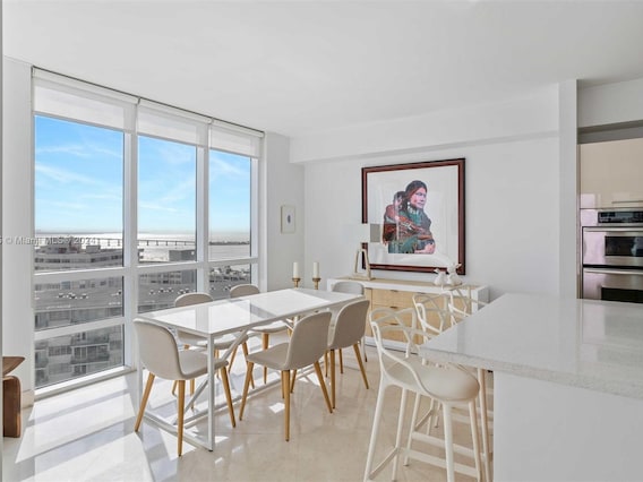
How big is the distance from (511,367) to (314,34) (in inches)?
90.0

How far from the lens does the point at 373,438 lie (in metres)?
1.93

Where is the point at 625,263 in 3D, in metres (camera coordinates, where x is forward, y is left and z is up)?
(3.21, -2.42, -0.18)

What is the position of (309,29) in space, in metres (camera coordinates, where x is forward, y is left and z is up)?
(2.53, 0.08, 1.35)

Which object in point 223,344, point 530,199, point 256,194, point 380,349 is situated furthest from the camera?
point 256,194

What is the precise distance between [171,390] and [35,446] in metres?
1.05

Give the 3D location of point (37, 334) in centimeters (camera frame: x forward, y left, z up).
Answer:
(325, 237, -78)

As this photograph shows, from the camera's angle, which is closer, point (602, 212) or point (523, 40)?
point (523, 40)

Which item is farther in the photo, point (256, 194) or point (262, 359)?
point (256, 194)

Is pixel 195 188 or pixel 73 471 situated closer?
pixel 73 471

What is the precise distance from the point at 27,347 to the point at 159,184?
1.90 metres

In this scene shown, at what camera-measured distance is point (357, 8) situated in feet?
7.55

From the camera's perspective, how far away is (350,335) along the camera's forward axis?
3.20m

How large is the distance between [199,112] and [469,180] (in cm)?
309

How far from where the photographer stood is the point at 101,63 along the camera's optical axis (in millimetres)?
2996

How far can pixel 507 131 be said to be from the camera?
3.97 metres

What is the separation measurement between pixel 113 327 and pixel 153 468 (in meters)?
1.94

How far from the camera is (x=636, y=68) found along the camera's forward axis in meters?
3.19

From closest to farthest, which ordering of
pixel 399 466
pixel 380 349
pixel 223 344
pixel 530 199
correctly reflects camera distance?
pixel 380 349
pixel 399 466
pixel 223 344
pixel 530 199

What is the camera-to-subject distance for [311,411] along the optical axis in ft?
9.90

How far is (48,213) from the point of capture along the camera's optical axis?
3.34 m

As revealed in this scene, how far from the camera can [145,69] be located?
122 inches

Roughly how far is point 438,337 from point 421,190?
341cm
